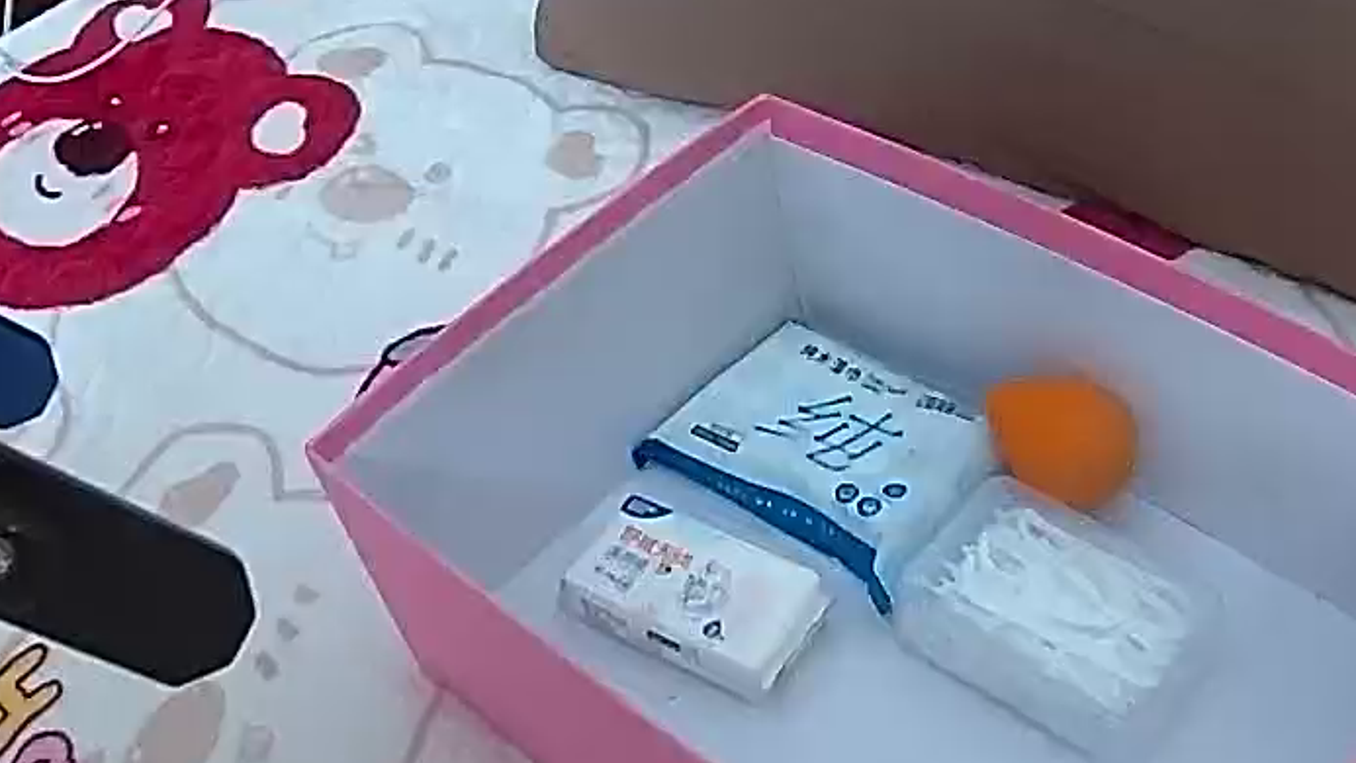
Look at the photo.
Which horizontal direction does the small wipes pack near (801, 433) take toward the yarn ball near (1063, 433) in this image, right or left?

right

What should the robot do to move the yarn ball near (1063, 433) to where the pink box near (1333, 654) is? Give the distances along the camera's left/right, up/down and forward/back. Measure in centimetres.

8.6cm right, 7.0cm down, 2.2cm back

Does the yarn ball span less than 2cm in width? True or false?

false

